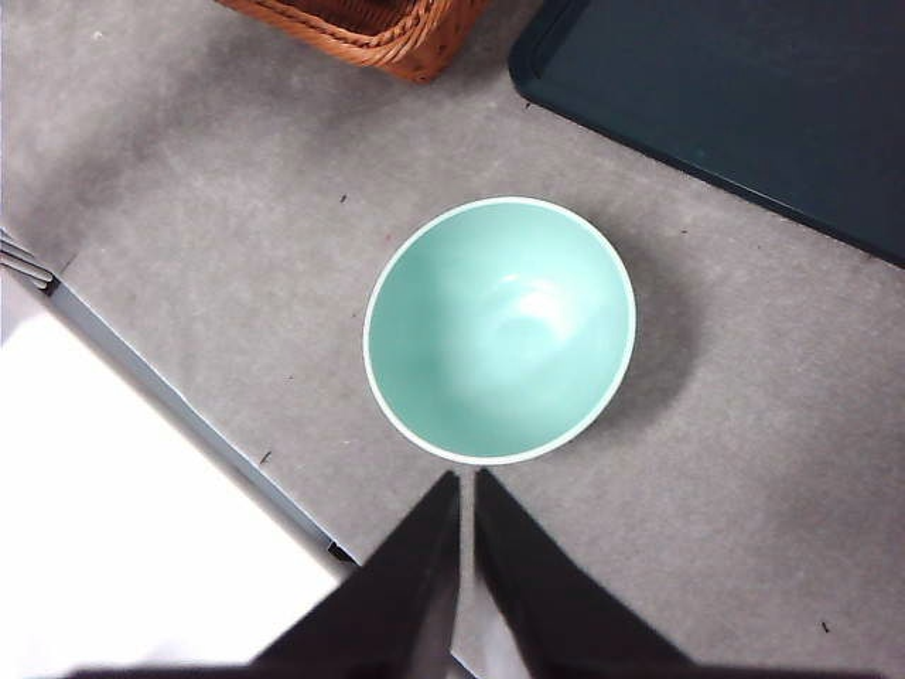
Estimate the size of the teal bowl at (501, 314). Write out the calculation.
Real span: about 12.3 cm
Opposite edges: (364, 330), (634, 330)
Span in the image = 634 - 364 = 270 px
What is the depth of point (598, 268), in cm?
29.1
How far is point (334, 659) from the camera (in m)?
0.067
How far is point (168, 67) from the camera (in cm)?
47.6
